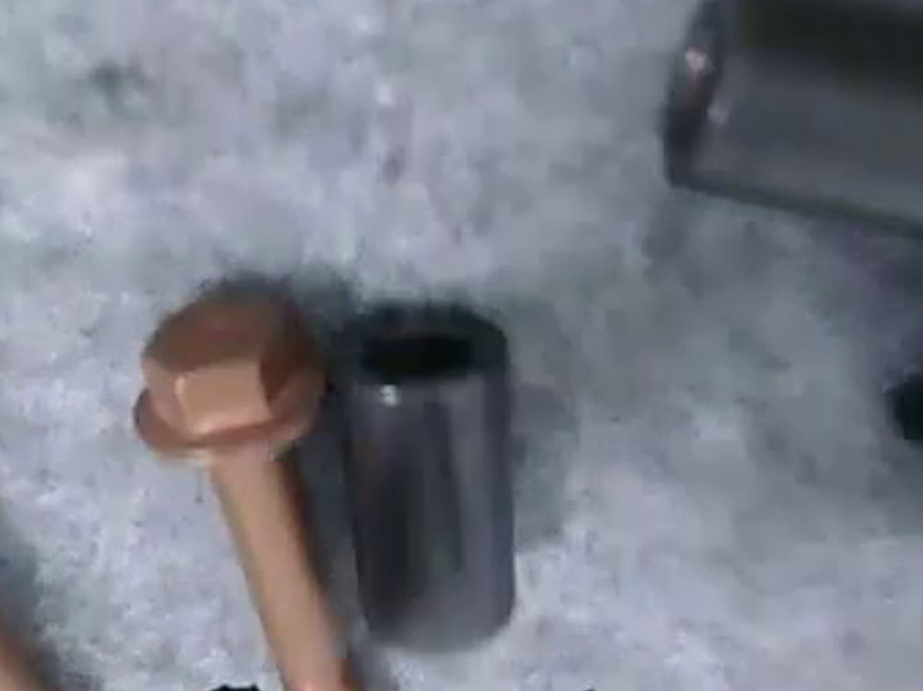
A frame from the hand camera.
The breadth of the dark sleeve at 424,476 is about 1.7 cm.
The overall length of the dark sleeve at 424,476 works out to 3.8 cm.
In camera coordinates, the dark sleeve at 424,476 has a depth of 12.4 cm.
